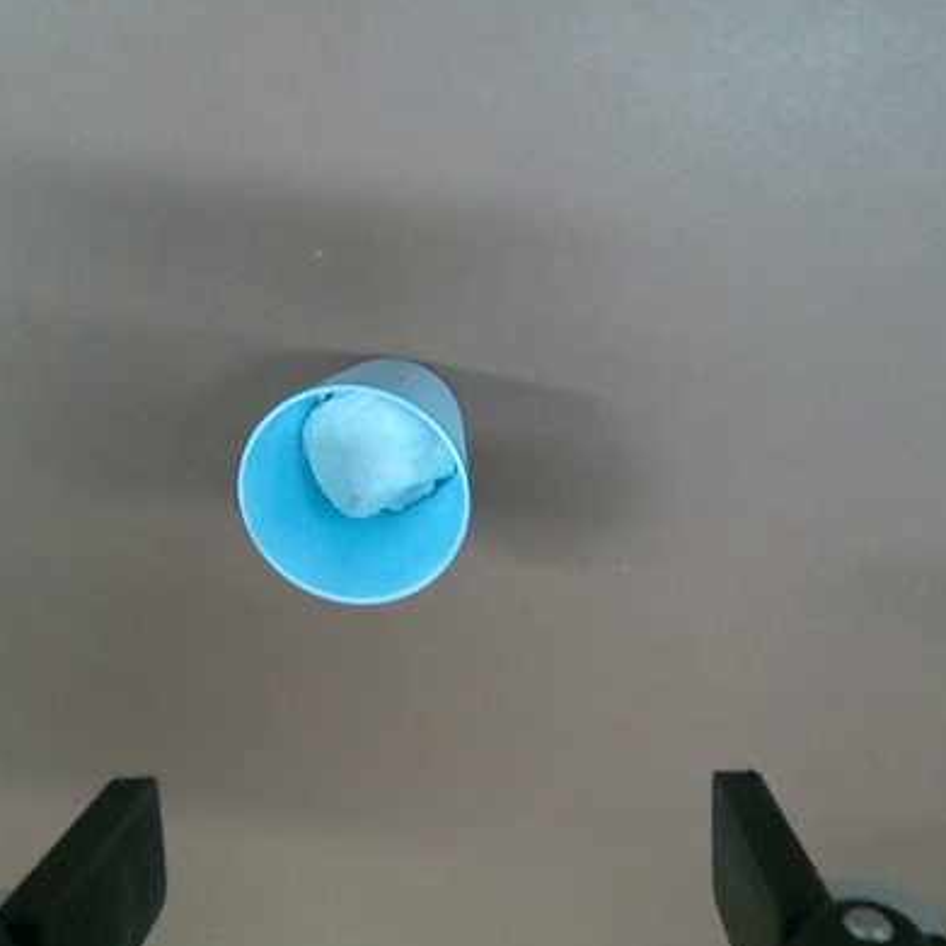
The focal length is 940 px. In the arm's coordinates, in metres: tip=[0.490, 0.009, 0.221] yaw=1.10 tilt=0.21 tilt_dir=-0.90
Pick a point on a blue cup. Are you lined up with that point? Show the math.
Blue cup: at (381, 560)
Where the gripper would land: (519, 421)
Error right in the image ≈ -0.047 m
Error up in the image ≈ -0.038 m
Image right, in the arm's axes = (cos(yaw), sin(yaw)) = (cos(1.10), sin(1.10)) = (0.454, 0.891)
Image up, in the arm's axes = (-sin(yaw), cos(yaw)) = (-0.891, 0.454)
Move = error right * image right + error up * image up = -0.047 * (0.454, 0.891) + (-0.038) * (-0.891, 0.454) = (0.013, -0.059) m
Goal = tip + move = (0.490, 0.009) + (0.013, -0.059) = (0.503, -0.050) m
Distance to move = sqrt(0.013^2 + (-0.059)^2) = 0.060 m
Lined up (within 0.02 m)? 0.060 >= 0.02, so no
